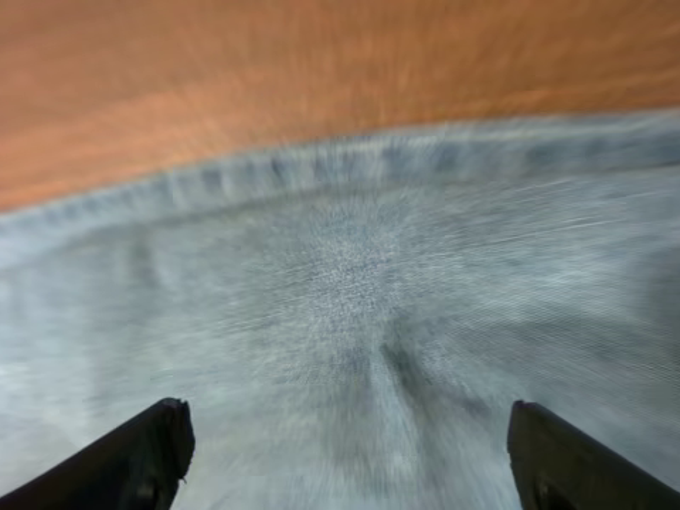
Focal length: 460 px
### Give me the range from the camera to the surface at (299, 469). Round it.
17cm.

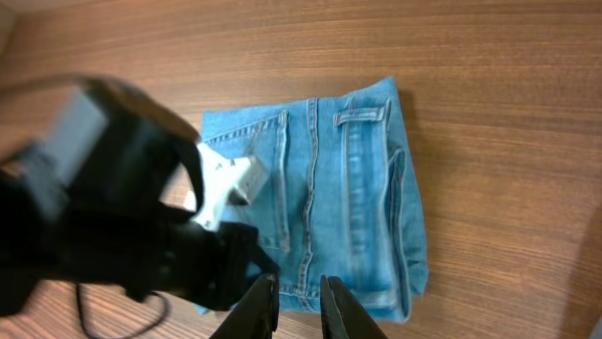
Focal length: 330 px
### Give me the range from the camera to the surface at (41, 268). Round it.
16cm.

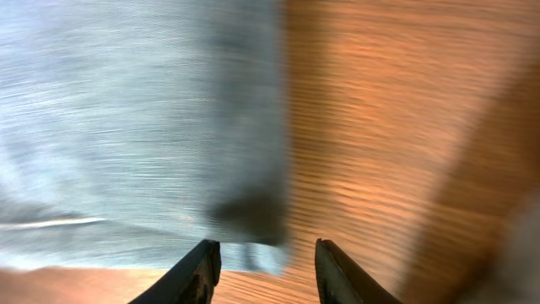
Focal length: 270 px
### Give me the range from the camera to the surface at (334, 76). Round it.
12cm.

